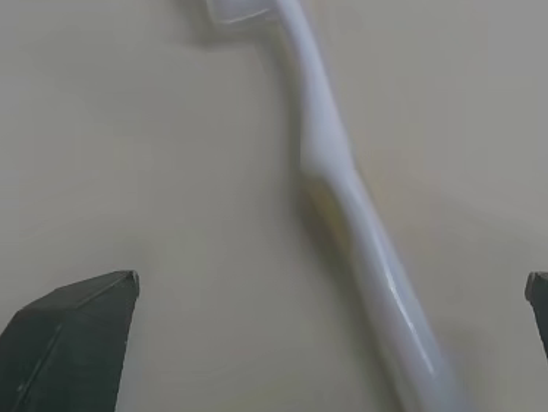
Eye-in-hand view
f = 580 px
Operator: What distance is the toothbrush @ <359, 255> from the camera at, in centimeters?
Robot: 11 cm.
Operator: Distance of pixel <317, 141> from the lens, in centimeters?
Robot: 12 cm.
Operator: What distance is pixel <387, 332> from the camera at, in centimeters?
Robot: 10 cm.
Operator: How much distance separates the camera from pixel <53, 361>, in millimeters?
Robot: 67 mm.
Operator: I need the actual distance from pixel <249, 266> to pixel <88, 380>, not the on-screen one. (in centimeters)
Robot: 4 cm.
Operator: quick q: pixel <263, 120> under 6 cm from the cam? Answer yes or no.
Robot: No.
